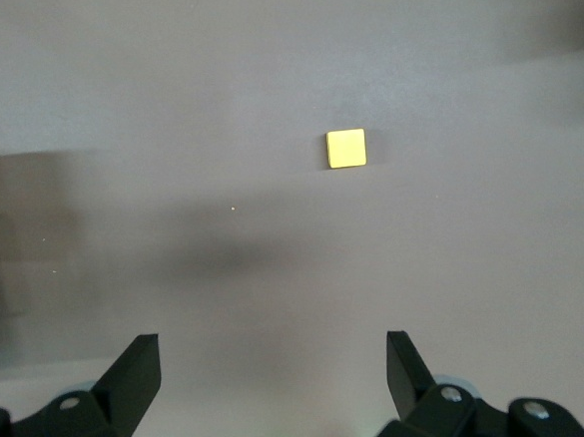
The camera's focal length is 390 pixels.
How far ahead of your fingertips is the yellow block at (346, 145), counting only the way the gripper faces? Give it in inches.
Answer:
14.8
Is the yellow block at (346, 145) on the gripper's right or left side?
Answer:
right
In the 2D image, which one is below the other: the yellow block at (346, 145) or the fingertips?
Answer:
the fingertips
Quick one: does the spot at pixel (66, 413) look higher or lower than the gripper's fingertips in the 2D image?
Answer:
lower
